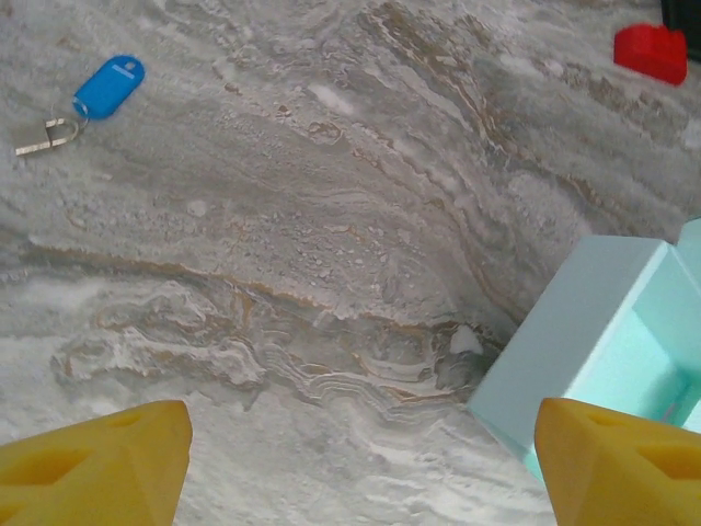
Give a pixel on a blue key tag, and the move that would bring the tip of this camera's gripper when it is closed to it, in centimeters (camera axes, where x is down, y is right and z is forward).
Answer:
[110,86], offset (-14.0, -14.6, 15.8)

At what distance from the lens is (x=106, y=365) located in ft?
0.719

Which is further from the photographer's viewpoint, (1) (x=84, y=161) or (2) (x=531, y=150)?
(2) (x=531, y=150)

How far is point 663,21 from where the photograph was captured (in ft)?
1.256

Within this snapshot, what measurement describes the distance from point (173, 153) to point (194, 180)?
0.020m

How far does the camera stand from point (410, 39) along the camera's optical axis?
0.313 m

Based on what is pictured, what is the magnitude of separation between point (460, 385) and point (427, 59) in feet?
0.751

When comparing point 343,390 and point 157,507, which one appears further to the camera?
point 343,390

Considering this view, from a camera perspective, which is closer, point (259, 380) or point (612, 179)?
point (259, 380)

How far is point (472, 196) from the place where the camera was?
29.3cm

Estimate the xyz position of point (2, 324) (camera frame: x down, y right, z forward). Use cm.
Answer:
(3.1, -17.7, 21.3)

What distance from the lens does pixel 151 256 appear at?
23.7cm

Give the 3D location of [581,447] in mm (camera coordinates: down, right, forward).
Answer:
(33, 40, 75)

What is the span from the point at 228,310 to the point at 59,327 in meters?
0.084

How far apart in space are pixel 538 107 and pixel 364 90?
0.451 ft

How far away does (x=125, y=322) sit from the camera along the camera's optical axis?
0.226m

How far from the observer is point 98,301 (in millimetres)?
225

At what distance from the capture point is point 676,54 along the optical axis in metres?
0.348
